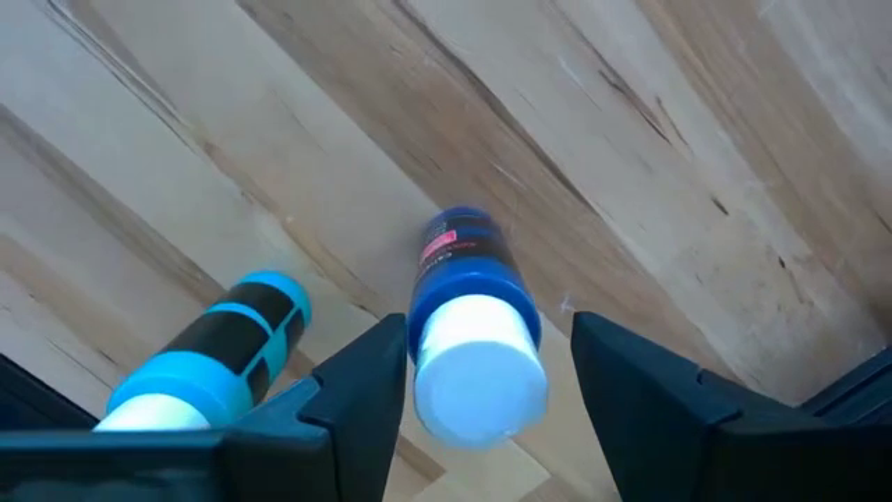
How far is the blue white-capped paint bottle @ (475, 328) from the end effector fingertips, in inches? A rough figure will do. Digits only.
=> 1
